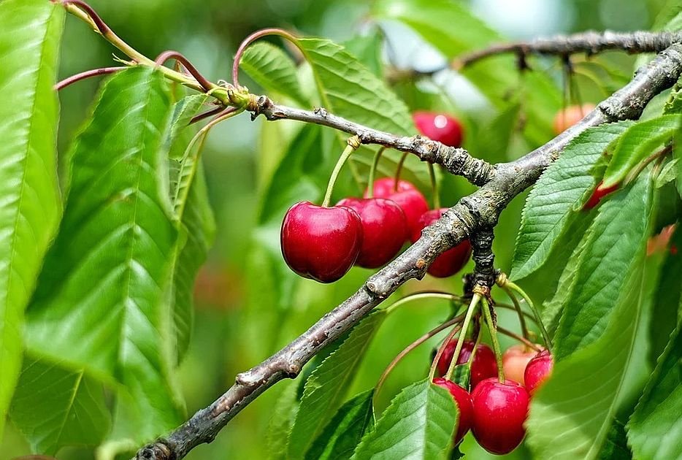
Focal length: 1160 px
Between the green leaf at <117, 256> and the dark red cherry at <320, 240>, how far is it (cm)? Approximately 5.8 cm
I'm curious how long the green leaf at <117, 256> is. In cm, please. Approximately 10.1 cm
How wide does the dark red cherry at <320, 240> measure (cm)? Approximately 2.4 cm
